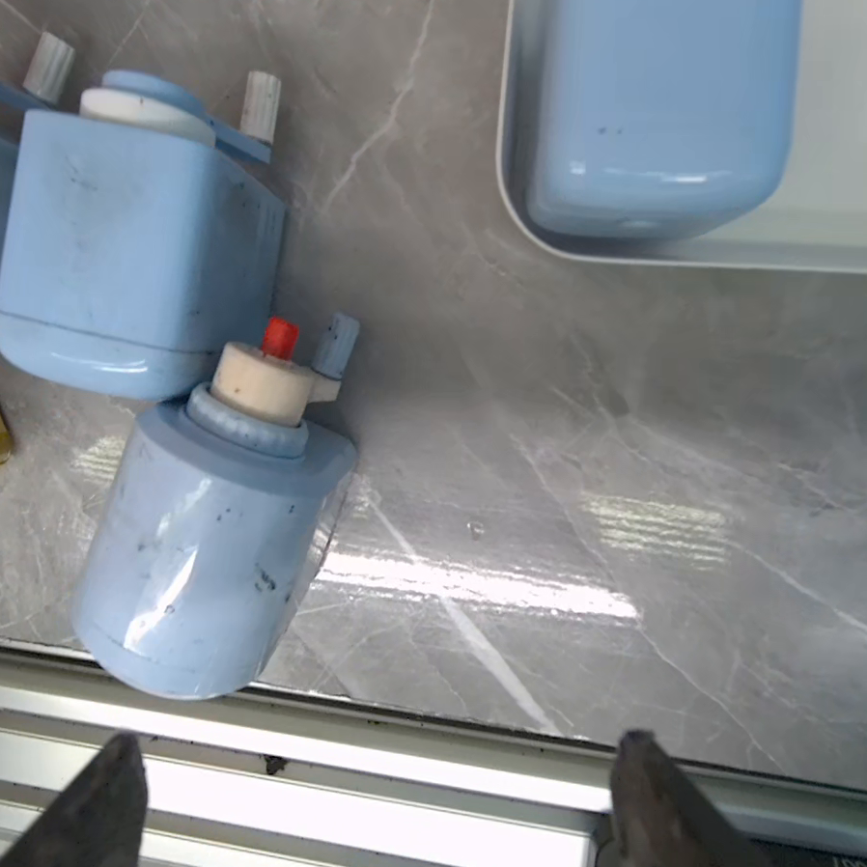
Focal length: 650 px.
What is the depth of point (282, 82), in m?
0.232
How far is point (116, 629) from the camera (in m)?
0.158
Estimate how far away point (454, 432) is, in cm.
23.4
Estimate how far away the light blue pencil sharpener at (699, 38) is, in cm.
13.8
